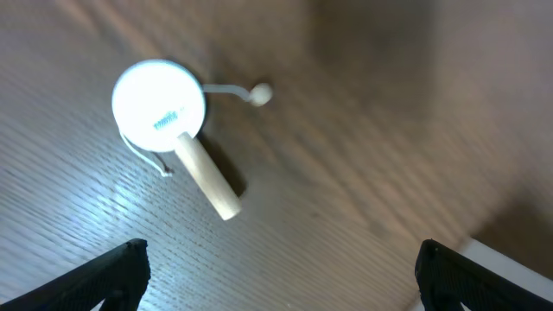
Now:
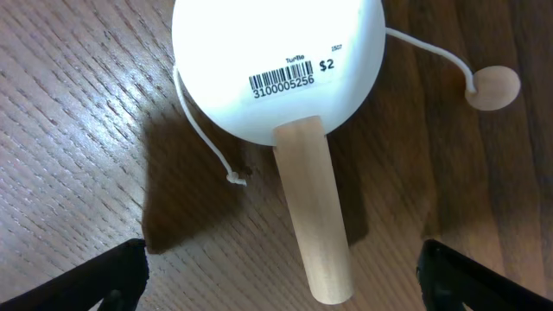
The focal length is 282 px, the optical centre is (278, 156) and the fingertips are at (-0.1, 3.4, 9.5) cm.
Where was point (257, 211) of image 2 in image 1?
[184, 189]
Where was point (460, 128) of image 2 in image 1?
[259, 115]
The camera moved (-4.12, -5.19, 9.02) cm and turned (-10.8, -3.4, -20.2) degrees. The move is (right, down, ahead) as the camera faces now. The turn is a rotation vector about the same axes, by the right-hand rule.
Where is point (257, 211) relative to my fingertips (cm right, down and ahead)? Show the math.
Match in image 1: (184, 189)
Lens distortion: small
Corrected for the turn = (184, 189) rotated by (10.8, 3.4, 20.2) degrees = (205, 105)
Parallax in y = 105 − 211 = -106 px
Pixels from centre = 105 − 156 = -51 px
Depth = (focal length × move down − pixels from centre × move ahead) ÷ parallax = (282 × (-5.19) − (-51) × 9.02) ÷ (-106) = (-1463.58 − (-460.02)) ÷ (-106) = -1003.56 ÷ (-106) = 9.5 cm
Right of the camera = (x − centre x) × depth ÷ focal length = (257 − 278) × 9.5 ÷ 282 = -0.7 cm
Down from the camera = (y − centre y) × depth ÷ focal length = (211 − 156) × 9.5 ÷ 282 = 1.9 cm
Offset = (right, down, depth) − fingertips = (-0.7, 1.9, 9.5) − (-0.1, 3.4, 9.5) = (-0.6, -1.5, 0.0) cm
If I closed now, would that point be between the fingertips? maybe
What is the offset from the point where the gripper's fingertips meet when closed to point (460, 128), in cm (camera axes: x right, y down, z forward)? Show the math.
Match in image 1: (259, 115)
Lens distortion: small
Corrected for the turn = (259, 115) rotated by (10.8, 3.4, 20.2) degrees = (301, 58)
Parallax in x = 301 − 460 = -159 px
Pixels from centre = 301 − 278 = 23 px
Depth = (focal length × move right − pixels from centre × move ahead) ÷ parallax = (282 × (-4.12) − 23 × 9.02) ÷ (-159) = (-1161.84 − 207.46) ÷ (-159) = -1369.3 ÷ (-159) = 8.6 cm
Right of the camera = (x − centre x) × depth ÷ focal length = (460 − 278) × 8.6 ÷ 282 = 5.6 cm
Down from the camera = (y − centre y) × depth ÷ focal length = (128 − 156) × 8.6 ÷ 282 = -0.9 cm
Offset = (right, down, depth) − fingertips = (5.6, -0.9, 8.6) − (-0.1, 3.4, 9.5) = (5.7, -4.3, -0.9) cm
If I closed now, would that point be between the fingertips? no
